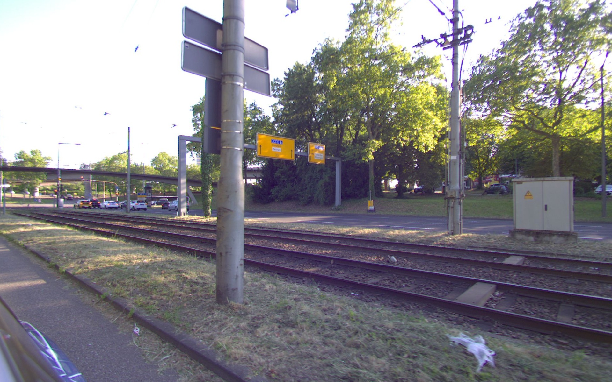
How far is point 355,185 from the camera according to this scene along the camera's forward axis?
1491 inches

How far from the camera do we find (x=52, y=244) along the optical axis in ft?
30.4

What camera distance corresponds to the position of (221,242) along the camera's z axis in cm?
1027

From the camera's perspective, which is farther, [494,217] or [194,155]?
[194,155]

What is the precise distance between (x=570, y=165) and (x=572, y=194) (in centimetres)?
3274

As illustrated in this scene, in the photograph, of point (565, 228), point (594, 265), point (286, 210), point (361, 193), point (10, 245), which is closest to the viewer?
point (594, 265)

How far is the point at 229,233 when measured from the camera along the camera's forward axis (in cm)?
1317

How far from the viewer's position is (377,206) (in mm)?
34006

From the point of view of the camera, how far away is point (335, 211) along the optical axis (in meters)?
35.4

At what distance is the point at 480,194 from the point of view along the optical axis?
199ft

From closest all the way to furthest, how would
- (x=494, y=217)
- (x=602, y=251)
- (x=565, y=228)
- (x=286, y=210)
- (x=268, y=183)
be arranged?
1. (x=602, y=251)
2. (x=565, y=228)
3. (x=494, y=217)
4. (x=286, y=210)
5. (x=268, y=183)

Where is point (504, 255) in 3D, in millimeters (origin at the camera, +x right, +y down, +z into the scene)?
(5037, 1586, 7878)

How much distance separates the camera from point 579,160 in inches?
1201

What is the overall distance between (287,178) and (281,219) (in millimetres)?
20459

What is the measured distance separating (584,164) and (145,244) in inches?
1574

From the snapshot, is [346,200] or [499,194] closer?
[346,200]

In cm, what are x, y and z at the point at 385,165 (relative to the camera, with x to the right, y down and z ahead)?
(1058, -305, 4015)

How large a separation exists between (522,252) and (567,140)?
88.6 feet

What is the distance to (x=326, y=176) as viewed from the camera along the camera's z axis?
3813 cm

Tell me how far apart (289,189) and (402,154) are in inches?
626

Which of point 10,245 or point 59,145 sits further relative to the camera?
point 59,145

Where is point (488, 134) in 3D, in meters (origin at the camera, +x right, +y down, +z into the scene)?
(16.41, -4.75, 27.85)

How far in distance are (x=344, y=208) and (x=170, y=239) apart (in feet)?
83.0
